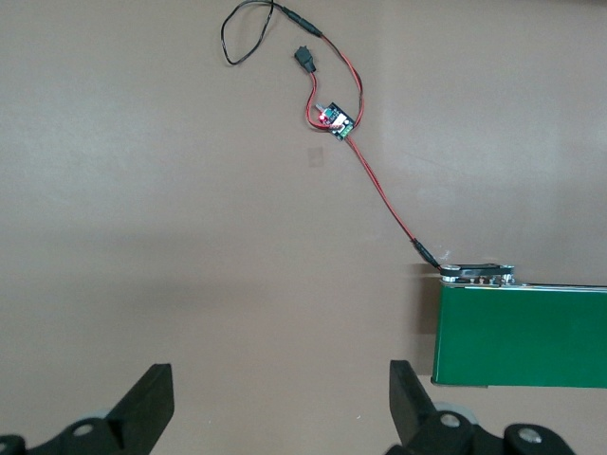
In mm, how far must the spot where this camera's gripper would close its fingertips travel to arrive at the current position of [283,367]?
471

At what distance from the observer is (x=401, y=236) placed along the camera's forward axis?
1.912ft

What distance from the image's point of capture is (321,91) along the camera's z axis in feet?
1.81

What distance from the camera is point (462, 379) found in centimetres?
54.1

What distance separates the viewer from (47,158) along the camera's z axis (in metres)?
0.56

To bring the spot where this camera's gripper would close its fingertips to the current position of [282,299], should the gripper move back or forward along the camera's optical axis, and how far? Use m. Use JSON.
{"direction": "forward", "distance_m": 0.427}

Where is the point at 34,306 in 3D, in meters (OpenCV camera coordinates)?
(-0.436, 0.120, 0.584)

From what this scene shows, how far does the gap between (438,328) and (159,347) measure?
1.443ft

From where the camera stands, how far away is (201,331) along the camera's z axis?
23.41 inches

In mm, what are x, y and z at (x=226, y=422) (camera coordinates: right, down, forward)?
(-135, 321, 615)

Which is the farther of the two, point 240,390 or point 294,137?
point 240,390

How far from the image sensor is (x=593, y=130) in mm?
567

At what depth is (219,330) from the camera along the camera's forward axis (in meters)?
0.59

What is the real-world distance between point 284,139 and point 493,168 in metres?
0.33

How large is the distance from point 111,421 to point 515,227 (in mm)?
618

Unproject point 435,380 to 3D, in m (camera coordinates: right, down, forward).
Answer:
(0.192, 0.222, 0.544)

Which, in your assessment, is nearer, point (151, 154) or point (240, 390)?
point (151, 154)

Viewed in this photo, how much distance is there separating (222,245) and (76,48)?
36.0 centimetres

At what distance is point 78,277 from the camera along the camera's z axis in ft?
1.90

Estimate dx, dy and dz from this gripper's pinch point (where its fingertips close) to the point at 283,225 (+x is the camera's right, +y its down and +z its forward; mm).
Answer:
(-26, -72, 412)

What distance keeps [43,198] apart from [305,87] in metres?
0.44

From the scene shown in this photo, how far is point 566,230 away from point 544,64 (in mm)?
260

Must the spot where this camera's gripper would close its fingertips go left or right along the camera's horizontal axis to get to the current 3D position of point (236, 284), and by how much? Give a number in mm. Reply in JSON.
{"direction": "left", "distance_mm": 101}

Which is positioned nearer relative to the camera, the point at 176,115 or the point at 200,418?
the point at 176,115

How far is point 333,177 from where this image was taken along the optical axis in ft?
1.87
